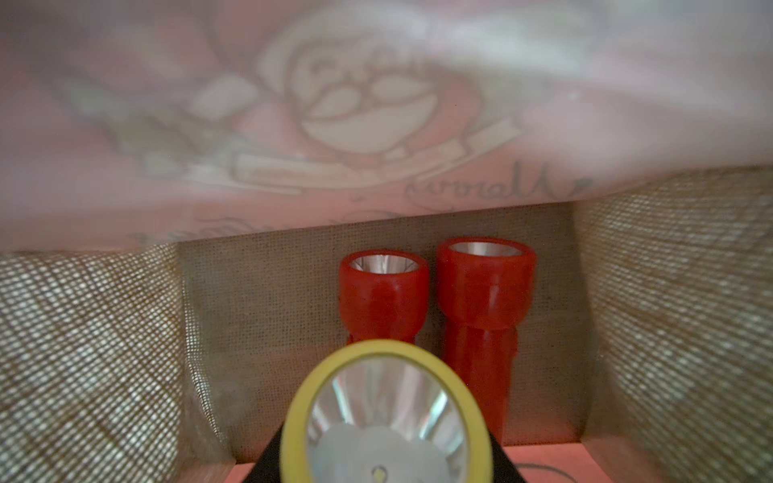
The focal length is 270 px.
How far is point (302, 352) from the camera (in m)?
0.17
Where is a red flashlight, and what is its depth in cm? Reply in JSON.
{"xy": [382, 277], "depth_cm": 12.3}
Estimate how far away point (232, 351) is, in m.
0.17
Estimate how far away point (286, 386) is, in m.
0.17
